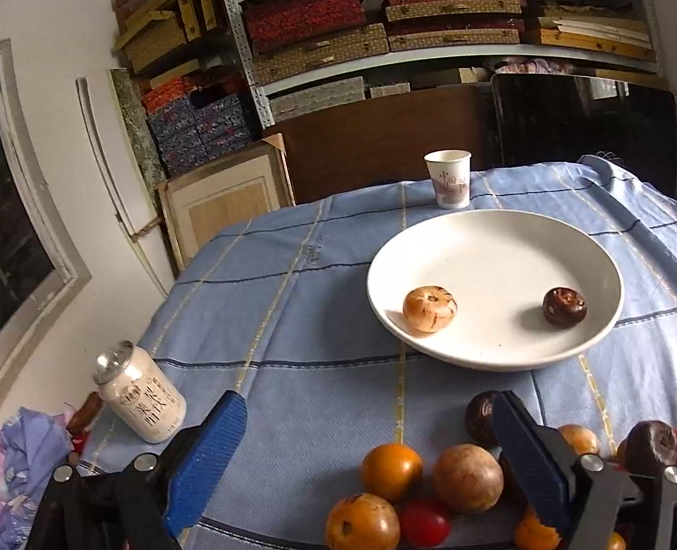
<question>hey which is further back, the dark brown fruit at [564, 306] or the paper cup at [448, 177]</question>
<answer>The paper cup.</answer>
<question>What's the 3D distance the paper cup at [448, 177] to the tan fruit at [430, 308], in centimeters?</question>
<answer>Roughly 28.2 centimeters.</answer>
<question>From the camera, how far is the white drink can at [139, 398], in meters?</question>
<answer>Roughly 0.231 meters.</answer>
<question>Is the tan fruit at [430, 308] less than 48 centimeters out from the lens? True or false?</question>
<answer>True.</answer>
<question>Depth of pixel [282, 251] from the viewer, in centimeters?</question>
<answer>Roughly 51.3 centimeters.</answer>
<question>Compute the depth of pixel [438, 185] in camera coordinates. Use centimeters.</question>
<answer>Roughly 47.9 centimeters.</answer>
